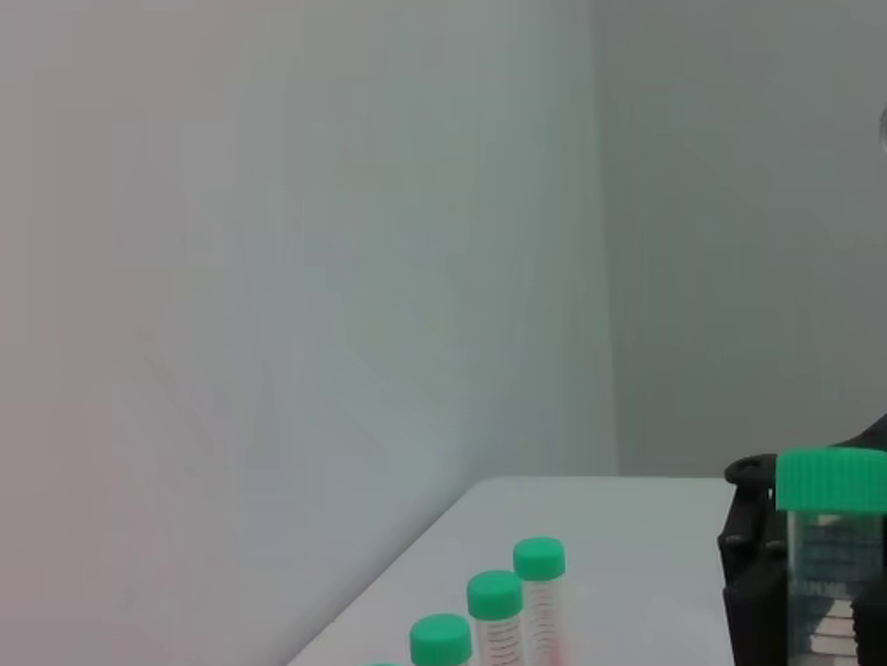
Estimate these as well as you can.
**Question:** Quick check: width of the green cap at (540, 555)? In metres, please.
**Answer:** 0.019

**Question:** Which of these is closer to the viewer: the test tube at (439, 639) or the green cap at (540, 555)?
**Answer:** test tube

